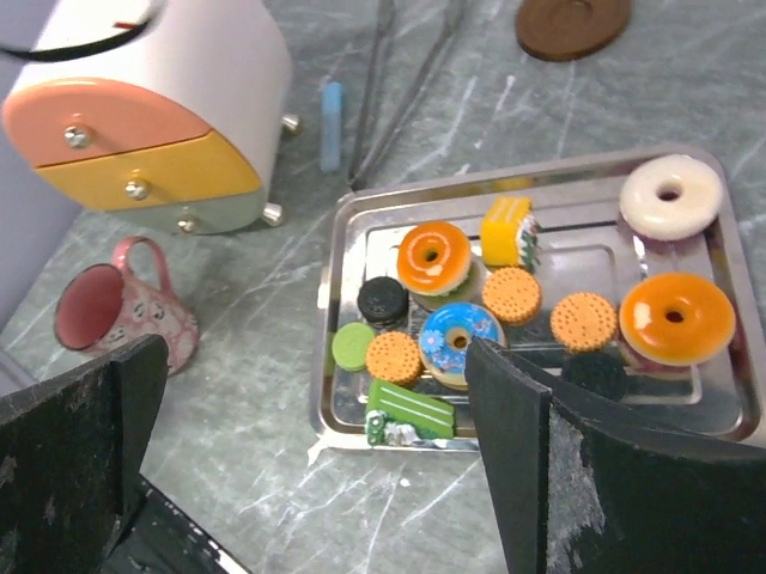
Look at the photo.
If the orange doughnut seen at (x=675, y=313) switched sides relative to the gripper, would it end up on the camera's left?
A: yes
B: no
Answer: A
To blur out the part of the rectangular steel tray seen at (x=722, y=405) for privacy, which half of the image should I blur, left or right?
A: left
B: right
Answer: B
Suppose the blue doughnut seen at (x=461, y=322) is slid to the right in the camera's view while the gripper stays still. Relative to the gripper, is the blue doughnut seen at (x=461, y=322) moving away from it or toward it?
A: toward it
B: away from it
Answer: B
